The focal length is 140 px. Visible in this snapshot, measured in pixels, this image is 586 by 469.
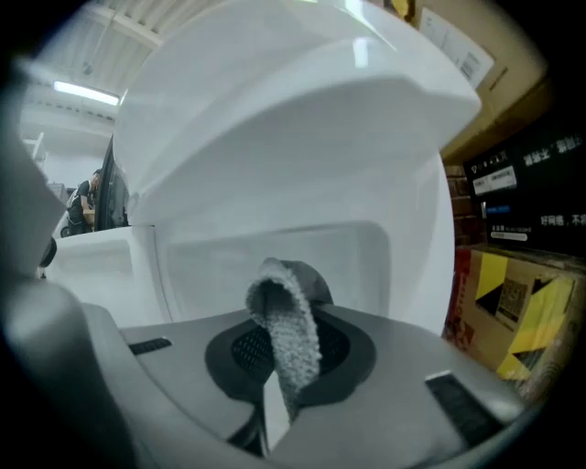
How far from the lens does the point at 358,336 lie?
5.5 centimetres
